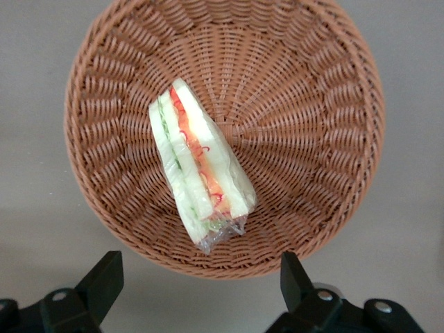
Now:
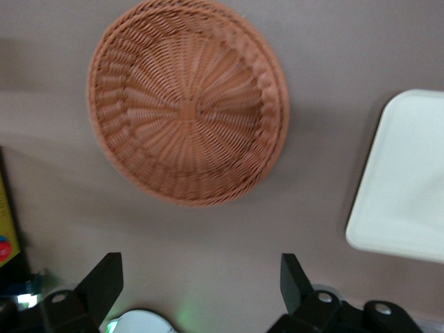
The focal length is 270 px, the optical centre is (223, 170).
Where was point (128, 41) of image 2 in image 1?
[126, 43]
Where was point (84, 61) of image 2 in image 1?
[56, 86]
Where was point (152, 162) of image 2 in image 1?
[169, 218]
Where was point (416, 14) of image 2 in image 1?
out of view
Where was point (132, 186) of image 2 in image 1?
[139, 258]
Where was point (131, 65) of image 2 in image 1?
[129, 82]
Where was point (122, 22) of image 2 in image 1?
[118, 11]
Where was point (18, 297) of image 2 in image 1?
out of view
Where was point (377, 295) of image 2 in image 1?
out of view
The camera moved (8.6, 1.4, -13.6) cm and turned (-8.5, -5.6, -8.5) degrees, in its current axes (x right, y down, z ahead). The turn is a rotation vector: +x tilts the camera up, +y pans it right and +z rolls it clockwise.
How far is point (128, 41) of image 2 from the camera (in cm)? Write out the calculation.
Same point in image 1: (126, 43)
Lens distortion: small
With the camera's turn undone = (126, 43) rotated by (8.5, 5.6, 8.5) degrees = (171, -18)
Shift in y = -18 - 41 = -59 px
Pixels from centre = -18 - 170 = -188 px
Depth = (focal length * move down - pixels from centre * move ahead) / shift = (270 * 1.4 - (-188) * (-13.6)) / (-59) = (378 - 2556.8) / (-59) = -2178.8 / (-59) = 36.9 cm
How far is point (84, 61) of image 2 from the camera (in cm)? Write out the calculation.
Same point in image 1: (56, 86)
Lens distortion: small
With the camera's turn undone = (56, 86) rotated by (8.5, 5.6, 8.5) degrees = (98, 23)
Shift in y = 23 - 61 = -38 px
Pixels from centre = 23 - 170 = -147 px
Depth = (focal length * move down - pixels from centre * move ahead) / shift = (270 * 1.4 - (-147) * (-13.6)) / (-38) = (378 - 1999.2) / (-38) = -1621.2 / (-38) = 42.7 cm
